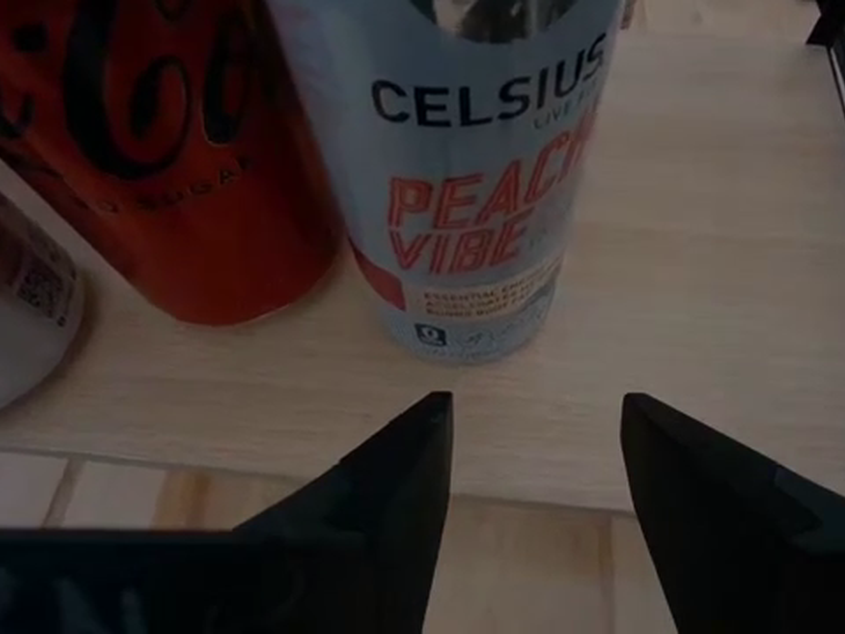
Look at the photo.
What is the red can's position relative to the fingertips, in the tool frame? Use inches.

Move 2.9 inches to the left, 2.3 inches up and 0.3 inches forward.

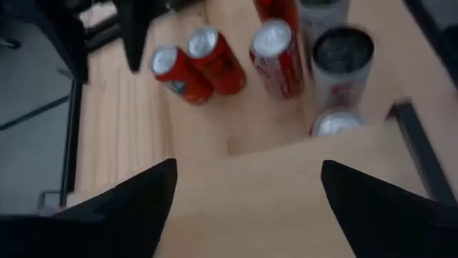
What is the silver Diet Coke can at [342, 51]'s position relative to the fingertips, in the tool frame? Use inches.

Move 3.7 inches to the right, 2.0 inches up and 5.2 inches forward.

